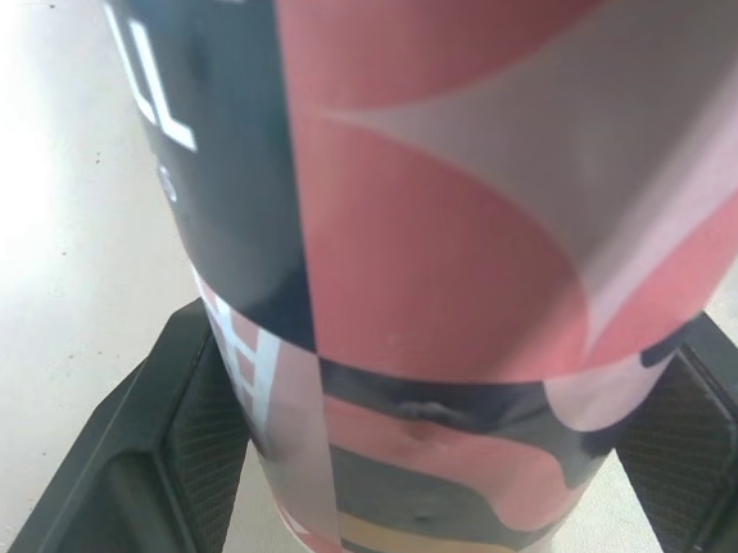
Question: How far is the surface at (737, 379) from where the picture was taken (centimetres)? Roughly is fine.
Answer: 6

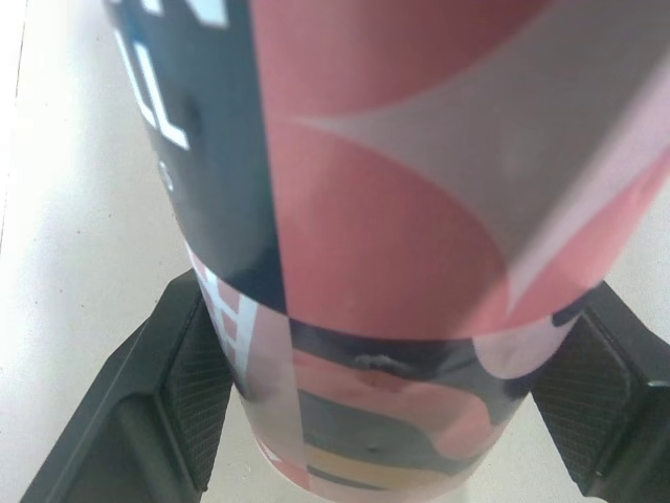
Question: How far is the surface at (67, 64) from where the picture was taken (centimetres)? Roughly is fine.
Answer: 16

